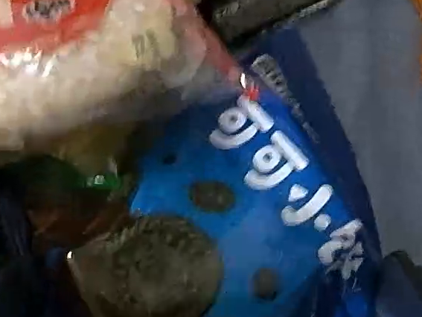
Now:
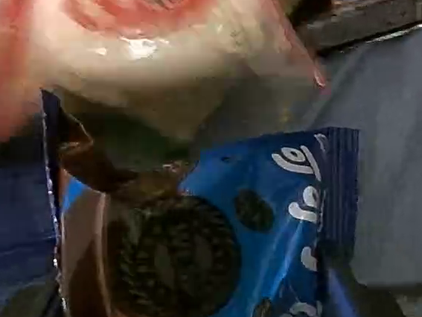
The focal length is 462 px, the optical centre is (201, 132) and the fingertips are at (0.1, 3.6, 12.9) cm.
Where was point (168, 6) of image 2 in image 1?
[53, 15]
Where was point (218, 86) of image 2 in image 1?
[128, 106]
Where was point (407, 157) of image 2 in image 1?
[359, 138]
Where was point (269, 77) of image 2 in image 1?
[185, 86]
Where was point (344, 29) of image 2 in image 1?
[262, 8]
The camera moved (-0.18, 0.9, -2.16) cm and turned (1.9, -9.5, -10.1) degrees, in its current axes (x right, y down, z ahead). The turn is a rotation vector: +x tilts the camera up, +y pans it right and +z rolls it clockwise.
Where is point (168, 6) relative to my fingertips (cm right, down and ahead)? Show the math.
Match in image 1: (53, 15)
Lens distortion: too large to triangulate
Depth by eye ≈ 13.5 cm
Right of the camera = (x − centre x) × depth ÷ focal length = (168 − 201) × 13.5 ÷ 462 = -1.0 cm
Down from the camera = (y − centre y) × depth ÷ focal length = (6 − 132) × 13.5 ÷ 462 = -3.7 cm
From the fingertips = (right, down, depth) − fingertips = (-1.0, -3.7, 13.5) − (0.1, 3.6, 12.9) = (-1.1, -7.3, 0.6) cm
Is that point where the fingertips would close? no
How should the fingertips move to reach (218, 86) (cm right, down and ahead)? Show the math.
Match in image 1: (128, 106)
Lens distortion: small
Corrected for the turn = (128, 106) rotated by (-1.9, 9.5, 10.1) degrees = (209, 116)
Disparity in y = 116 − 86 = 30 px
Pixels from centre = 116 − 132 = -16 px
Depth = (focal length × move down − pixels from centre × move ahead) ÷ disparity = (462 × 0.9 − (-16) × (-2.16)) ÷ 30 = (415.8 − 34.56) ÷ 30 = 381.24 ÷ 30 = 12.7 cm
Right of the camera = (x − centre x) × depth ÷ focal length = (218 − 201) × 12.7 ÷ 462 = 0.5 cm
Down from the camera = (y − centre y) × depth ÷ focal length = (86 − 132) × 12.7 ÷ 462 = -1.3 cm
From the fingertips = (right, down, depth) − fingertips = (0.5, -1.3, 12.7) − (0.1, 3.6, 12.9) = (0.4, -4.9, -0.2) cm
Is that point where the fingertips would close? no
